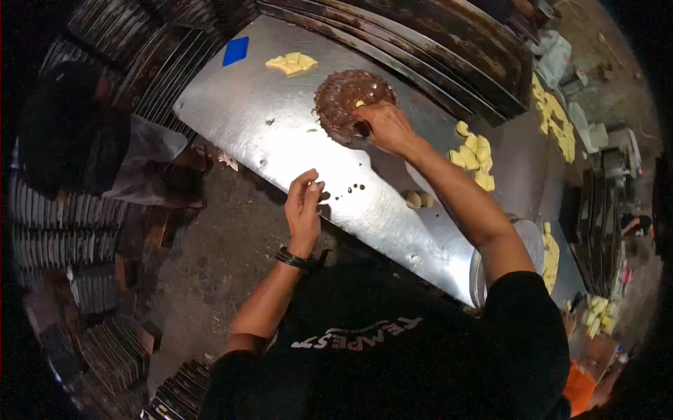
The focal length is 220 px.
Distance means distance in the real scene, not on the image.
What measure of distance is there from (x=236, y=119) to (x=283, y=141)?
15.0cm

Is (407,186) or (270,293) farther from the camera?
(407,186)

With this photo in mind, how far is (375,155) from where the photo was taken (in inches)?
19.18

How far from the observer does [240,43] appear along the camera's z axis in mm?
469

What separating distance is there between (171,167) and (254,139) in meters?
1.033

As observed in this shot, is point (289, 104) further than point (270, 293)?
Yes

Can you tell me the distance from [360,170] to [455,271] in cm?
35.7

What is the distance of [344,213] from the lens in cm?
48.4

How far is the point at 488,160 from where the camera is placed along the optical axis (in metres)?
0.487

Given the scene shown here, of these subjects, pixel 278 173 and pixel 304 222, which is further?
pixel 278 173

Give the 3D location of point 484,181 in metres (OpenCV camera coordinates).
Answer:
(0.387, -0.067, 0.481)

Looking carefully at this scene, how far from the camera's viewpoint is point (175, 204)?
3.616 feet

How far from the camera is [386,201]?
1.594 feet

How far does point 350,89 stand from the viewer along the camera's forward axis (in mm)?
437

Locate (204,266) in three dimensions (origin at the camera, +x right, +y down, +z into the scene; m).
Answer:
(-0.881, 0.390, 1.157)

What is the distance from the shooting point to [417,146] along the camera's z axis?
12.09 inches

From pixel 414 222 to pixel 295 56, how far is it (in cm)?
54.6

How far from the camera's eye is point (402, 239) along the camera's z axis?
486 mm

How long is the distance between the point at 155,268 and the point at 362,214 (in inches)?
62.23

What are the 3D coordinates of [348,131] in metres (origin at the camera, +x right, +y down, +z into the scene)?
(0.017, -0.156, 0.436)

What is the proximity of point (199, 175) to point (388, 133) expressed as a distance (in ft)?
4.388
